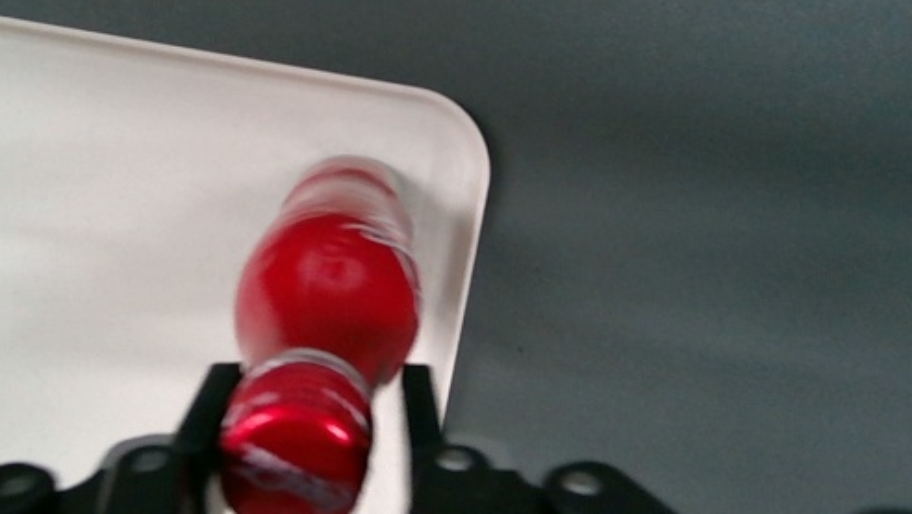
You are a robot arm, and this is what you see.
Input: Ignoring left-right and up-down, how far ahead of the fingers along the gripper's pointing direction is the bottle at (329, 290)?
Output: 25 mm
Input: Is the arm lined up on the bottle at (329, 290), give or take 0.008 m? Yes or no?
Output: no
